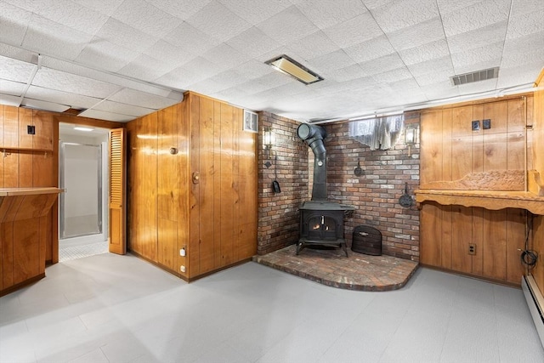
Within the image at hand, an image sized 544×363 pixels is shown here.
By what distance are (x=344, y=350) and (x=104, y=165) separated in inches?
236

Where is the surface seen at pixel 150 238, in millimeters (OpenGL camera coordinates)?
(-1967, -925, -4062)

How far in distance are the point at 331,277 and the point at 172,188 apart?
2536 mm

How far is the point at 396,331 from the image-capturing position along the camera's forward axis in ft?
7.55

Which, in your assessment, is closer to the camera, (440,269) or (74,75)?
(74,75)

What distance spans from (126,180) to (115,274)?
5.69 ft

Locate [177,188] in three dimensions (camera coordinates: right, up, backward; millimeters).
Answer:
(-1325, -95, -3498)

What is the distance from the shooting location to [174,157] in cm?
355

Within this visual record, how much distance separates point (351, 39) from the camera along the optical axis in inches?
80.7

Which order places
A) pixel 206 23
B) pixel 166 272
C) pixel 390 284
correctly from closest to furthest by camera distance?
pixel 206 23
pixel 390 284
pixel 166 272

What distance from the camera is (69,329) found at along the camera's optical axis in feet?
7.55

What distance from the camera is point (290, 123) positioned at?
4727 millimetres

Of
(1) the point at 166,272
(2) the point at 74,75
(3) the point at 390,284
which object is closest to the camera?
(2) the point at 74,75

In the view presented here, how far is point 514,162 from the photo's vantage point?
3.24 m

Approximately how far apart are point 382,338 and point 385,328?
0.57ft

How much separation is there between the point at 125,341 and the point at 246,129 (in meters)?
3.08

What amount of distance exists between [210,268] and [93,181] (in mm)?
4173

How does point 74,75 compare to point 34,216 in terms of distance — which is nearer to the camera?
point 74,75

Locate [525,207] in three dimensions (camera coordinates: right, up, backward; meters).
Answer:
(2.67, -0.28, -2.63)

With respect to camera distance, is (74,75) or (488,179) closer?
(74,75)

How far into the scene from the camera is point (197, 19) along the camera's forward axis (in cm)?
179

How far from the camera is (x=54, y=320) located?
245 cm

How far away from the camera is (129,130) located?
4.64 meters
